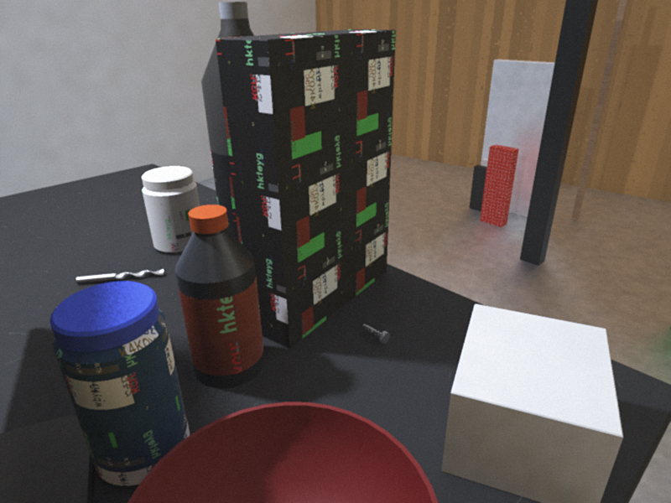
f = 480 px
[request] How far off is the spot at column 284, row 237 from whoever took this picture?
1) 42.4 centimetres
2) 74.5 centimetres
[reply] 1)
[request] What's the distance to the bolt at pixel column 381, row 335 from the camera position?
1) 47.7 centimetres
2) 23.5 centimetres
[reply] 1)
[request] So how far is the bolt at pixel column 381, row 335 from the spot at column 331, row 399?
1) 9.2 centimetres
2) 5.8 centimetres
[reply] 1)
[request] The box at pixel column 533, row 407 — depth?
1) 52.8 centimetres
2) 29.9 centimetres
3) 17.0 centimetres
[reply] 2)
[request] I want to know how far the bottle at pixel column 220, row 302 is from the camera.
1) 38.8 centimetres
2) 23.8 centimetres
[reply] 1)
[request] Depth order question: does the spot at column 182, row 370 come after the spot at column 229, row 199 going away from the camera?
1) No
2) Yes
[reply] 1)
[request] camera to the spot at column 369, row 282 distance pls
1) 58.2 centimetres
2) 15.2 centimetres
3) 29.8 centimetres
4) 113.7 centimetres
[reply] 1)
